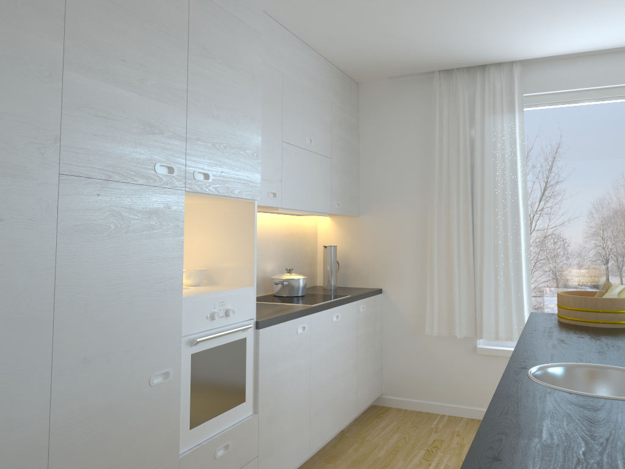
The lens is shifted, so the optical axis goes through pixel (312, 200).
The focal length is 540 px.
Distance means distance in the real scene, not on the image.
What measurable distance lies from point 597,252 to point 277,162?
2443 millimetres

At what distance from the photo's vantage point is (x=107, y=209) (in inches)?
70.9

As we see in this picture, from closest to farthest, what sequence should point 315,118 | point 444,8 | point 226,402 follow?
point 226,402 < point 444,8 < point 315,118

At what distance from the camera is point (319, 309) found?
3332 millimetres

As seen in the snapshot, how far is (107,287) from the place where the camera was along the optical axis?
179 cm

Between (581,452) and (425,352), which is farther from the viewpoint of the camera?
(425,352)

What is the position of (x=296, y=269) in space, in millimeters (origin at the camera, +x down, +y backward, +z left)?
(561, -4380, 126)

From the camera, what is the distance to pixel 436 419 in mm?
4094

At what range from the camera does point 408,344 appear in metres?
4.36

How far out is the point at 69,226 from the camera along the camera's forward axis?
166cm

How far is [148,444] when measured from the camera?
1.94m

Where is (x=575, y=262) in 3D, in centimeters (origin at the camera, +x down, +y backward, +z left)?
(46, -398, -194)

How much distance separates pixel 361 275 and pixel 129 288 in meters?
2.91

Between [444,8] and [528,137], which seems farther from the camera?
[528,137]

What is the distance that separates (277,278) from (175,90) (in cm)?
195

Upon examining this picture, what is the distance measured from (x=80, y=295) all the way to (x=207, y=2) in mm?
1356

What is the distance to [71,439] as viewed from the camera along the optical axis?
5.40 ft

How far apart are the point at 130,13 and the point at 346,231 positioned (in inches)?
119

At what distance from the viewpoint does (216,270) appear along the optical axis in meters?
2.78

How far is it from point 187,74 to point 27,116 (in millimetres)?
786

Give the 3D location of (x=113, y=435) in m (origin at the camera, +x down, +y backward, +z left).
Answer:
(0.78, -1.80, 0.66)

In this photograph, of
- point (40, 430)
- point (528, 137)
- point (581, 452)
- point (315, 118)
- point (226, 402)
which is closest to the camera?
point (581, 452)

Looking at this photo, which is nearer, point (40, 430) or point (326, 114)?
point (40, 430)
